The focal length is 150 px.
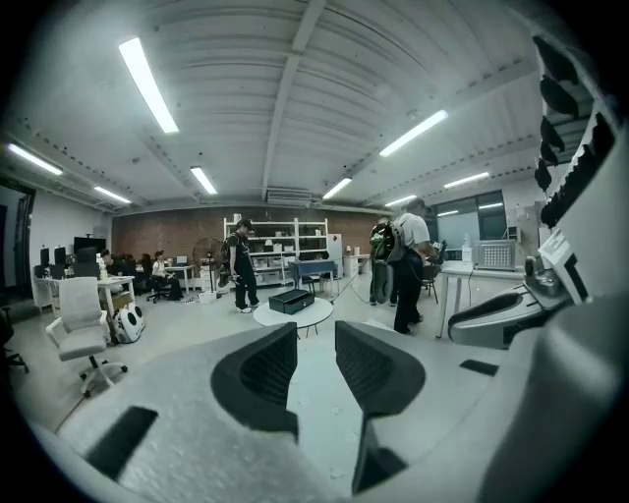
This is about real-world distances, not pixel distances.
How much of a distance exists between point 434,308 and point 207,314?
12.516ft

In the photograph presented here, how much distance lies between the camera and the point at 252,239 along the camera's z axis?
3.824 m

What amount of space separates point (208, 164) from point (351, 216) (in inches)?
186.50

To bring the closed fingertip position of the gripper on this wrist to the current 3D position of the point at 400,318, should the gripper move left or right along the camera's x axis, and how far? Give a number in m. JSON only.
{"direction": "right", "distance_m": 0.967}

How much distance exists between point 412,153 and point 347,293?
333.7cm

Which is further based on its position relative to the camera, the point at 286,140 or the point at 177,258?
the point at 177,258

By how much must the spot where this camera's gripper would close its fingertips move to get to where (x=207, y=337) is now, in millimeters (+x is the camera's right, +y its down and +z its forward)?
(-1388, 1086, 1400)

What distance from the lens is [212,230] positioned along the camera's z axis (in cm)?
398.1

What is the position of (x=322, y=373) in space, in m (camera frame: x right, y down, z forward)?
(0.025, 0.381, 0.376)

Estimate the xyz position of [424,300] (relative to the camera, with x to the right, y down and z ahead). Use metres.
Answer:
(2.016, 0.932, 2.295)

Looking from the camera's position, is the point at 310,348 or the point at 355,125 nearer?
the point at 310,348

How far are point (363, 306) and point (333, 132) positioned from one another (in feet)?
9.788

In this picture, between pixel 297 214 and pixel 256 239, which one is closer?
pixel 256 239

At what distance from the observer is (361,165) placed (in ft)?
9.478

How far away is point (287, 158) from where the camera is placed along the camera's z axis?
2.688m

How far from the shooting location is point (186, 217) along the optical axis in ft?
12.019

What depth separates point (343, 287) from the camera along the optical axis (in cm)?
379.8

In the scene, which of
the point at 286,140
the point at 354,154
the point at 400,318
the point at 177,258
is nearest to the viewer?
the point at 400,318

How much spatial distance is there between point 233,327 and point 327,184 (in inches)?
157.99

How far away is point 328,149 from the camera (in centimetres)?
246.6

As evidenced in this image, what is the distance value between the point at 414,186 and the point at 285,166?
350.7 cm

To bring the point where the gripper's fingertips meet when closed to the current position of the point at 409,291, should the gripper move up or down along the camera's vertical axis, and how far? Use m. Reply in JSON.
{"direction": "down", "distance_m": 0.392}

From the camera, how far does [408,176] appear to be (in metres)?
3.343

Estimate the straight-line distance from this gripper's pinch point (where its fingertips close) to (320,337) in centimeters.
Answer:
56.1

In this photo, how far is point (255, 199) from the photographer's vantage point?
4526 mm

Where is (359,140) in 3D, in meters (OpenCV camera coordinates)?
(0.778, -1.900, 2.191)

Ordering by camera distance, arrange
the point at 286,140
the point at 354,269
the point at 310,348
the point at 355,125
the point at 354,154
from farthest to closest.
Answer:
the point at 354,269
the point at 354,154
the point at 286,140
the point at 355,125
the point at 310,348
